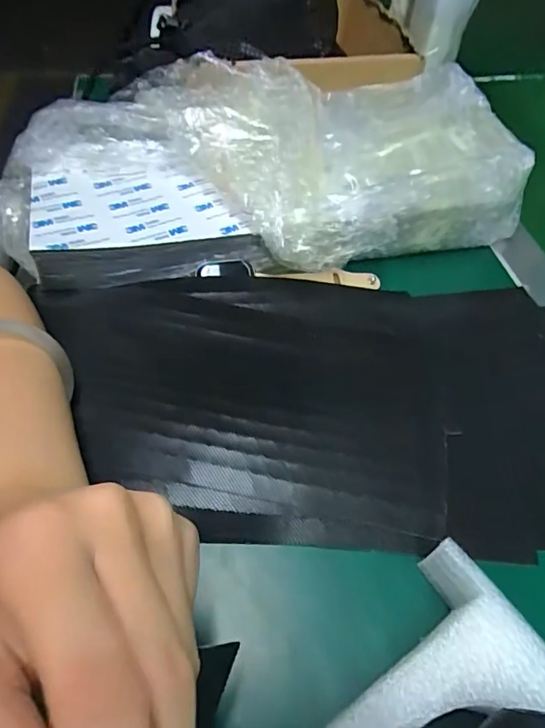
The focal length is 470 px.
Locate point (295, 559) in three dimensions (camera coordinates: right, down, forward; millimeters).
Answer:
(11, 96, 228)

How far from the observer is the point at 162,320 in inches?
11.82

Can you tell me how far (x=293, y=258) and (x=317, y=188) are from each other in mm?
68

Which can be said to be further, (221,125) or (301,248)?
(221,125)

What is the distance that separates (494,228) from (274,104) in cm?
18.7

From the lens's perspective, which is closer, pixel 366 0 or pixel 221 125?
pixel 221 125

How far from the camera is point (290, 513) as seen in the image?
23.1 centimetres

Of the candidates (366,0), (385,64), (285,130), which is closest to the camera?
(285,130)

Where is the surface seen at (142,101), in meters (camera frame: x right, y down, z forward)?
(-0.095, -0.190, 0.343)

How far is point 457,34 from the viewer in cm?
47.0

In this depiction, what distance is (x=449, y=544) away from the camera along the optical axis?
0.198 metres

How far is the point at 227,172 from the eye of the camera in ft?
1.047

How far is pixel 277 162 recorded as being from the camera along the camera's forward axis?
31.6 centimetres

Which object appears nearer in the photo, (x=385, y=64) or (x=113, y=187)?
(x=113, y=187)

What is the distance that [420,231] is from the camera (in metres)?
0.338

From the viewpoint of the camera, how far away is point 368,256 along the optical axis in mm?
355

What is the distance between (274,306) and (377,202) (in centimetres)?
9.8

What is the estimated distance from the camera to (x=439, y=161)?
1.097 feet

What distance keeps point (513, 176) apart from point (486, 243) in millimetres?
57

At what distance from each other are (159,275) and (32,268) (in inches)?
3.54

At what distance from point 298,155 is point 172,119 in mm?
97

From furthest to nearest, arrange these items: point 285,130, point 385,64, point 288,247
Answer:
point 385,64 → point 285,130 → point 288,247

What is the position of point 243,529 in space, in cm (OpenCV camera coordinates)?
(-1.4, 8.2, 23.1)
